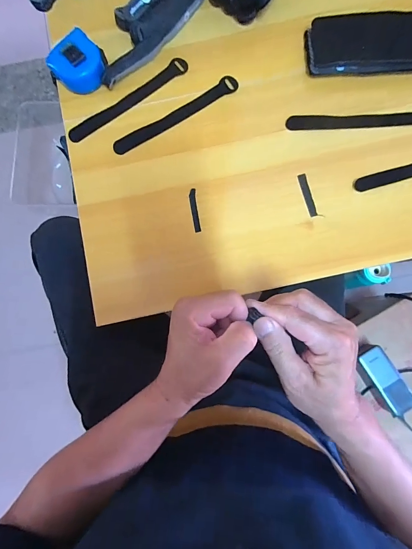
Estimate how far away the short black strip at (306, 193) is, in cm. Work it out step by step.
Edges: (300, 174), (314, 217)
Actual size ≈ 6.1 cm
Size in the image = √((314 - 300)² + (217 - 174)²) = 45 px
Focal length ≈ 300 px
Distance from the camera = focal length · actual size / size in the image = 300 · 6.1 / 45 = 40.7 cm
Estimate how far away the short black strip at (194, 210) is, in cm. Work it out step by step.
Edges: (191, 189), (197, 233)
Actual size ≈ 6.1 cm
Size in the image = √((197 - 191)² + (233 - 189)²) = 44 px
Distance from the camera = focal length · actual size / size in the image = 300 · 6.1 / 44 = 41.6 cm
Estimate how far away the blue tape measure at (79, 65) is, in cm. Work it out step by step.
Edges: (56, 43), (100, 87)
Actual size ≈ 8.7 cm
Size in the image = √((100 - 56)² + (87 - 43)²) = 62 px
Distance from the camera = focal length · actual size / size in the image = 300 · 8.7 / 62 = 42.1 cm
